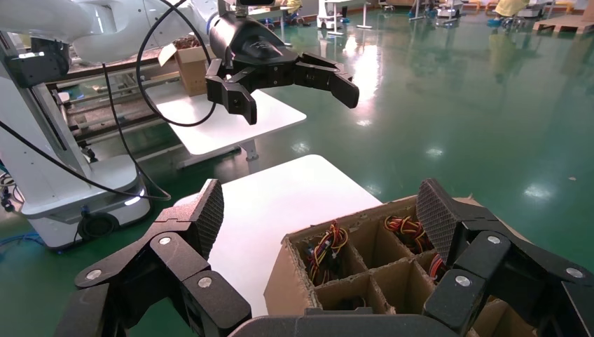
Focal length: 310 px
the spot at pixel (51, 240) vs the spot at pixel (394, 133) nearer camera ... the spot at pixel (51, 240)
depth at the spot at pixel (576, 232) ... 4.9 feet
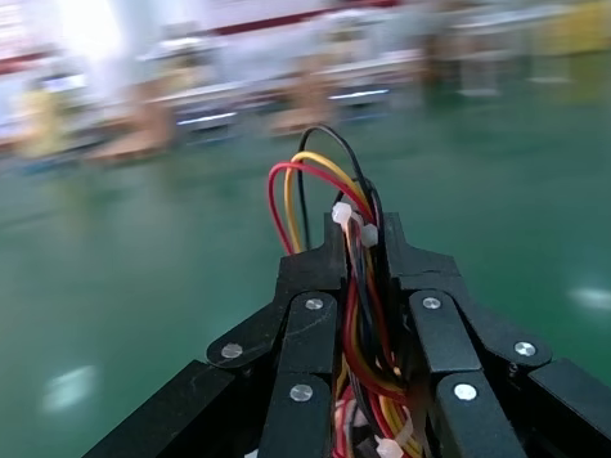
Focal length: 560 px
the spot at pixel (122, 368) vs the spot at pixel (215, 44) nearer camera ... the spot at pixel (122, 368)
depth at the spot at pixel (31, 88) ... 18.4 feet
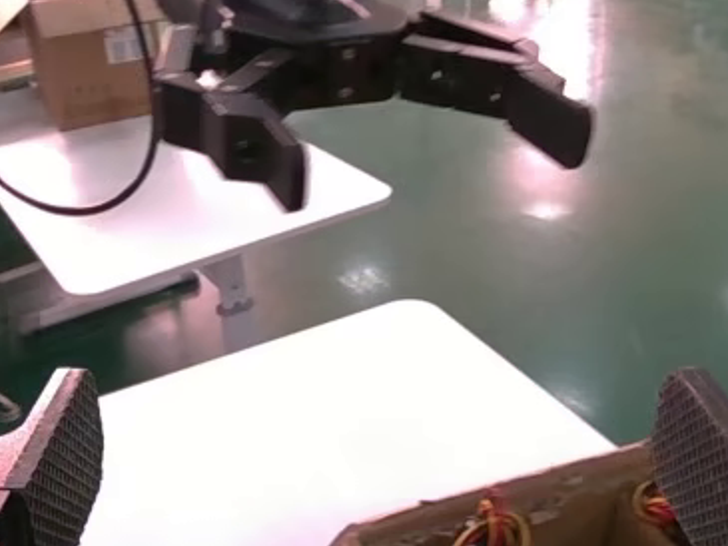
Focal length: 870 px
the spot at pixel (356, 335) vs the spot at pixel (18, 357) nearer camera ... the spot at pixel (356, 335)
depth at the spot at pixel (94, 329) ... 7.0 feet
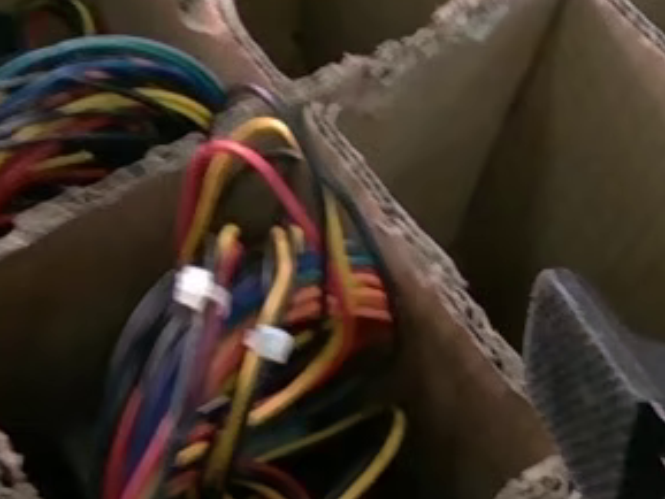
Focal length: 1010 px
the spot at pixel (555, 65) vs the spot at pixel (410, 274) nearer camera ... the spot at pixel (410, 274)
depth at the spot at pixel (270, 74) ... 0.7 feet
